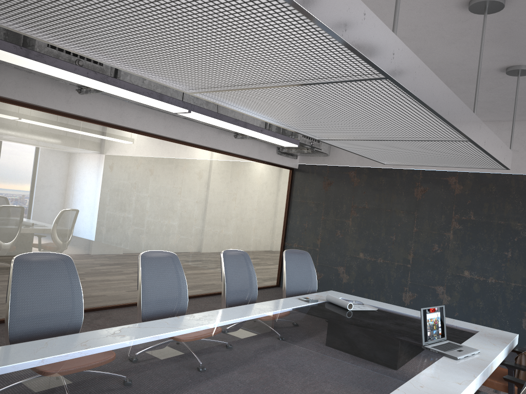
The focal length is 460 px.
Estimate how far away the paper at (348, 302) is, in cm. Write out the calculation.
Edges: (325, 299), (377, 310)
Actual span ≈ 51.9 cm
Span in the image = √((377 - 325)² + (310 - 299)²) = 53 px
Depth = focal length · actual span / span in the image = 460 · 51.9 / 53 = 450.5 cm
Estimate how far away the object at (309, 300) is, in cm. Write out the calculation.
Edges: (298, 298), (318, 301)
Actual span ≈ 19.7 cm
Span in the image = √((318 - 298)² + (301 - 298)²) = 20 px
Depth = focal length · actual span / span in the image = 460 · 19.7 / 20 = 453.1 cm
